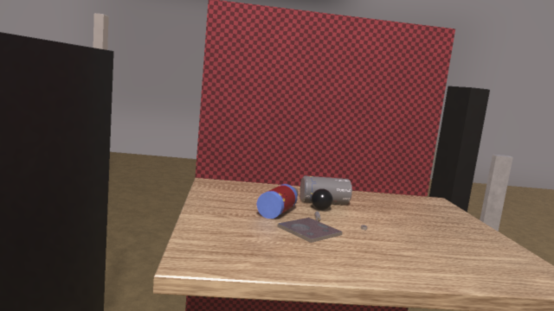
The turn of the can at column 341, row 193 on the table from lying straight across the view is 8°.
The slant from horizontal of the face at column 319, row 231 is 3°.
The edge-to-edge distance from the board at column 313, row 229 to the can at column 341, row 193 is 0.123 m.
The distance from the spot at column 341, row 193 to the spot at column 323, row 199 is 0.083 m.
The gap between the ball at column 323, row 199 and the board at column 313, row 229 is 0.076 m.
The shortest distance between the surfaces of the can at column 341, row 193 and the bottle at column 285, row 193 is 0.020 m.
